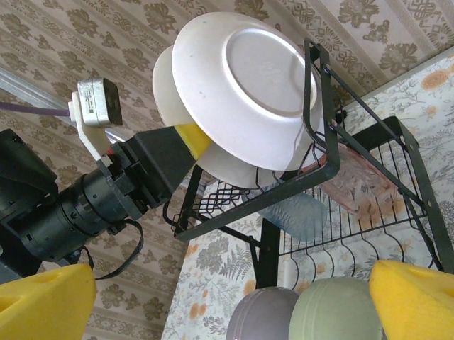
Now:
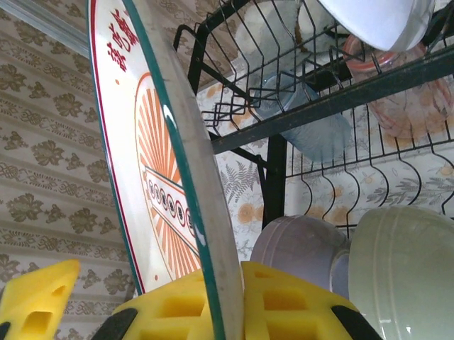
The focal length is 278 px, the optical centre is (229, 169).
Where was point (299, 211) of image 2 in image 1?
[290, 285]
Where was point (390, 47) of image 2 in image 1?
[286, 170]
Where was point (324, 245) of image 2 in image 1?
[287, 311]
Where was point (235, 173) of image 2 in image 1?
[243, 252]
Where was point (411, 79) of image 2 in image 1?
[296, 189]
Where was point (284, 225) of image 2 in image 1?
[257, 294]
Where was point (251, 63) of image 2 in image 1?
hidden
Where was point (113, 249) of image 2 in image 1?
[136, 326]
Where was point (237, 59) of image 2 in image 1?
hidden
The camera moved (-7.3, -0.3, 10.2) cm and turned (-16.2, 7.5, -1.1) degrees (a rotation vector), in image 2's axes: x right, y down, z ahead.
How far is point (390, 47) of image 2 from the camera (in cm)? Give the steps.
Match in image 1: (286, 170)
Lens distortion: small
Without the rotation = (286, 170) rotated by (16.2, -7.5, 1.1) degrees = (251, 91)
Parallax in x = 251 - 390 = -139 px
Pixels from centre = 251 - 229 = 22 px
Depth = (focal length · move right - pixels from centre · move ahead) / parallax = (278 · (-7.3) - 22 · 10.2) / (-139) = (-2029.4 - 224.4) / (-139) = -2253.8 / (-139) = 16.2 cm
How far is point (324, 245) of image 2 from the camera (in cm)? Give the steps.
Match in image 1: (287, 311)
Lens distortion: small
Without the rotation = (287, 311) rotated by (16.2, -7.5, 1.1) degrees = (244, 221)
Parallax in x = 244 - 324 = -80 px
Pixels from centre = 244 - 229 = 15 px
Depth = (focal length · move right - pixels from centre · move ahead) / parallax = (278 · (-7.3) - 15 · 10.2) / (-80) = (-2029.4 - 153) / (-80) = -2182.4 / (-80) = 27.3 cm
